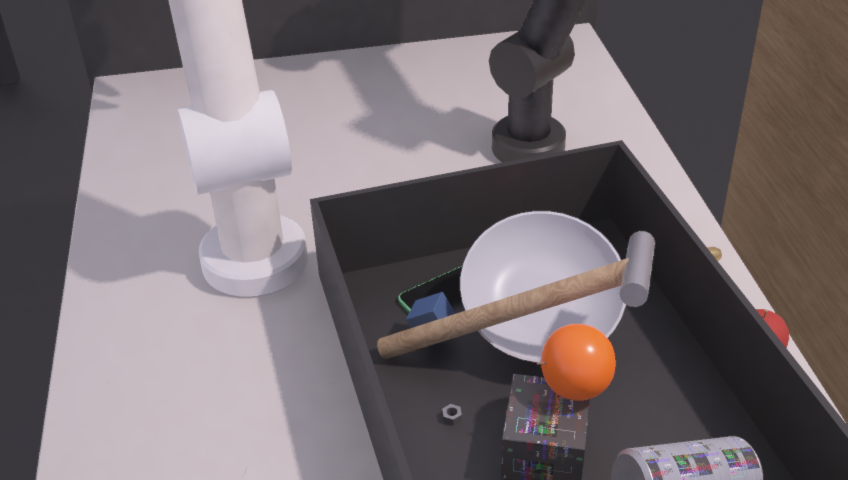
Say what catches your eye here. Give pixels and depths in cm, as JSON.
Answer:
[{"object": "hammer", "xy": [536, 300], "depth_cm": 109.2}, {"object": "bowl", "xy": [535, 263], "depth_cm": 122.0}]

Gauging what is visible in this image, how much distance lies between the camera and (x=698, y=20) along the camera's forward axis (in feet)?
11.97

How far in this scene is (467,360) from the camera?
1.19 meters

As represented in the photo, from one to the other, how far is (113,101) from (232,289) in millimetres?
540

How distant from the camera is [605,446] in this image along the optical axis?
108.4cm

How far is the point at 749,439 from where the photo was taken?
3.562 ft

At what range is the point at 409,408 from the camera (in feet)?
3.72

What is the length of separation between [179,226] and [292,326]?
0.26 metres

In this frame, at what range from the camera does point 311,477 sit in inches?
42.05

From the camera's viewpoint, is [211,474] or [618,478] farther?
[211,474]

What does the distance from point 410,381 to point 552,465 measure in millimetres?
206

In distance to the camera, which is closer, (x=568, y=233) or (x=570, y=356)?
(x=570, y=356)

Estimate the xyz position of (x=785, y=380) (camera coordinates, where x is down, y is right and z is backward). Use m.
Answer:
(0.137, 0.353, -1.022)

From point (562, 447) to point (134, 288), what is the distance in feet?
1.95

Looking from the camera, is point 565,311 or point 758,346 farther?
point 565,311

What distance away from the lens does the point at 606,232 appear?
1.36 m

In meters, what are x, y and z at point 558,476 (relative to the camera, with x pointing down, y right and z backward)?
(0.234, 0.133, -1.036)

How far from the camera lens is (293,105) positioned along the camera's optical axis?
163.4cm
